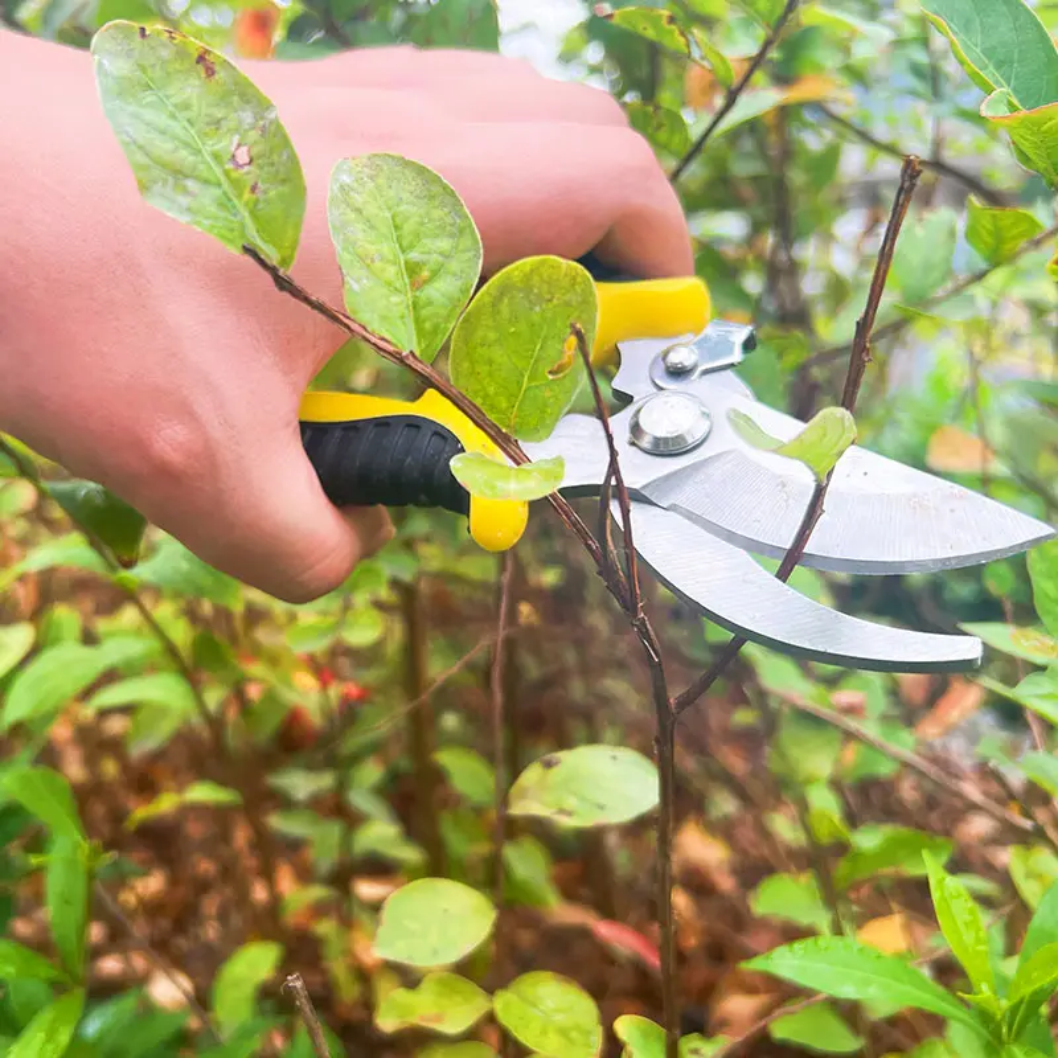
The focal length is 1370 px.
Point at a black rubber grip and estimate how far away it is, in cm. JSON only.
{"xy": [386, 462], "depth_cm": 28.1}
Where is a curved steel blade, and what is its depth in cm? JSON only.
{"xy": [780, 603], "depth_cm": 25.2}
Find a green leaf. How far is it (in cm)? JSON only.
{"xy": [200, 139], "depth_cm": 20.4}
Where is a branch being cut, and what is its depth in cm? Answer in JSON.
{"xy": [848, 402], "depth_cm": 22.5}
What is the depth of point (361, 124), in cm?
29.0
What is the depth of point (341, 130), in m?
0.287
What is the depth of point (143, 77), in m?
0.202
